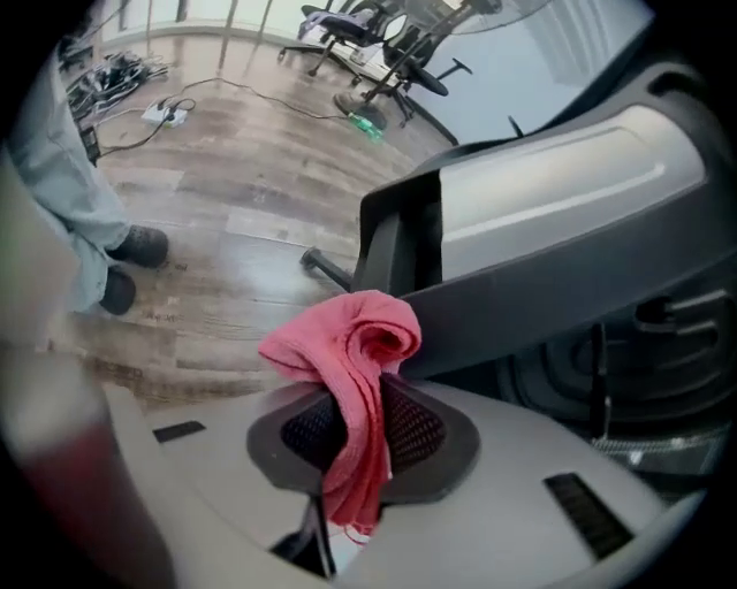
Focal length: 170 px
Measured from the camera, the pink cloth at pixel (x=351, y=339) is 3.8 in away.
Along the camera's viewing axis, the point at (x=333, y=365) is 3.4 in out.
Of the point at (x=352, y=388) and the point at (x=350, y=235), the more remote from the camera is the point at (x=350, y=235).
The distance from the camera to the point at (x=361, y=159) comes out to 30.9 in.
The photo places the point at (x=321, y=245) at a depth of 23.7 in.
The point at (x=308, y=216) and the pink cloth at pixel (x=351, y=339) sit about 24.2 in from each other.
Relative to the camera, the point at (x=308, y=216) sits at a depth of 23.1 in.
